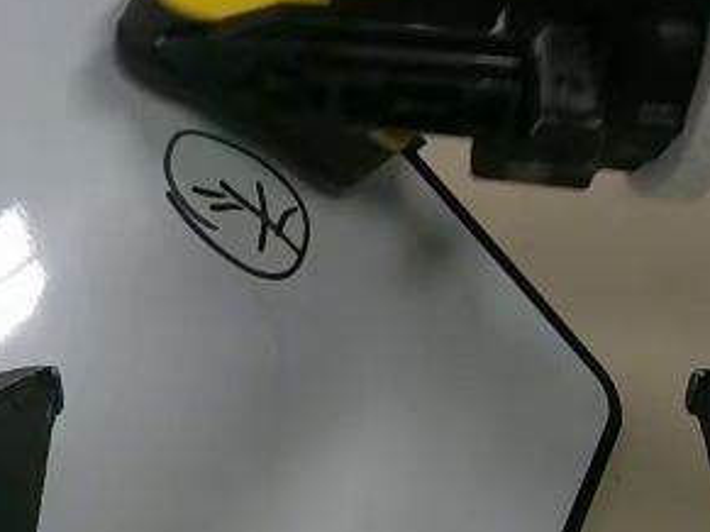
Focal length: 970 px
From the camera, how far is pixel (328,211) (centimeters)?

It's 27.1 cm away.

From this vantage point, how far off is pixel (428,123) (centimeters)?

About 20.5 cm from the camera.

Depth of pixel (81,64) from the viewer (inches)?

Around 9.7 in.

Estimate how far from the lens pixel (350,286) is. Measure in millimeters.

Pixel (350,286) sits about 267 mm away.

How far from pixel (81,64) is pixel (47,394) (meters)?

roughly 0.163 m

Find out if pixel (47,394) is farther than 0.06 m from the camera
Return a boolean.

true

